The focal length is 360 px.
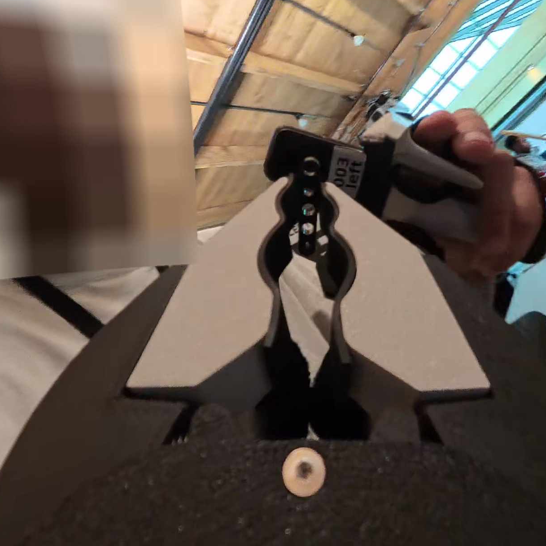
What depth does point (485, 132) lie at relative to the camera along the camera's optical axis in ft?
0.555

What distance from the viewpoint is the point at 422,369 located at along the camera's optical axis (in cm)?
6.8

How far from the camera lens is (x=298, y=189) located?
0.130m

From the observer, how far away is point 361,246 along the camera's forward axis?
0.314ft

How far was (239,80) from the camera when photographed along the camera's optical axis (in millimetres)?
3600

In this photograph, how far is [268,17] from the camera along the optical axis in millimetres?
3162

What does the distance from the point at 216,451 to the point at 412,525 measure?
27mm

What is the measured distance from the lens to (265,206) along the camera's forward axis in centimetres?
11.3

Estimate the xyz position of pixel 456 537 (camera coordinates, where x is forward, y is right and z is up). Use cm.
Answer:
(4.7, 2.3, -3.1)

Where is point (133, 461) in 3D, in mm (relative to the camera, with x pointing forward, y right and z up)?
(58, -19, -25)

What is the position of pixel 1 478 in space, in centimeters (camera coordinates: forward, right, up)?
(6.2, -3.9, -2.8)

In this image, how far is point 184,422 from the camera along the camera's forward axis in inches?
2.61

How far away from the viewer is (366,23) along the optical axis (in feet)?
12.909
